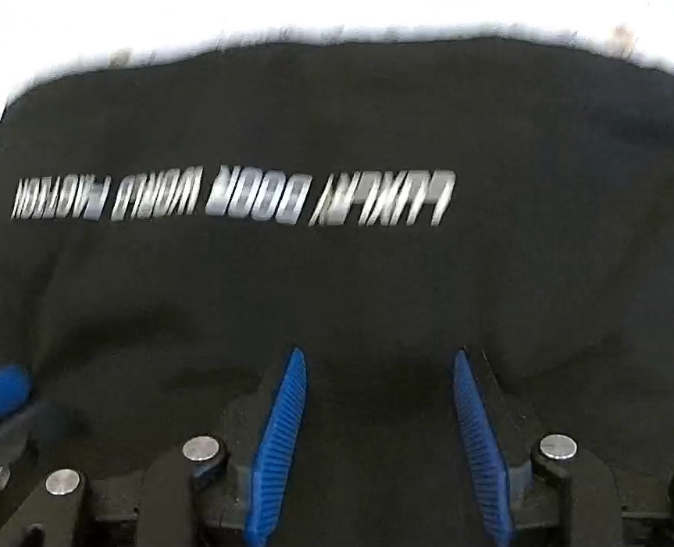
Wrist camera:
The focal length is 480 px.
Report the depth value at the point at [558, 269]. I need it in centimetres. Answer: Close to 18.4cm.
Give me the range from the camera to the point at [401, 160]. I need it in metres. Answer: It's about 0.212m away.
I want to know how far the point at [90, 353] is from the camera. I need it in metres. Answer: Around 0.220m.
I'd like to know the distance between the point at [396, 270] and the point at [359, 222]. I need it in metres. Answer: About 0.027m, straight-line.
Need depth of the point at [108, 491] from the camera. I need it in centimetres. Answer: The depth is 7.7cm.
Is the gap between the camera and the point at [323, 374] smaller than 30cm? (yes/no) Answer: Yes.
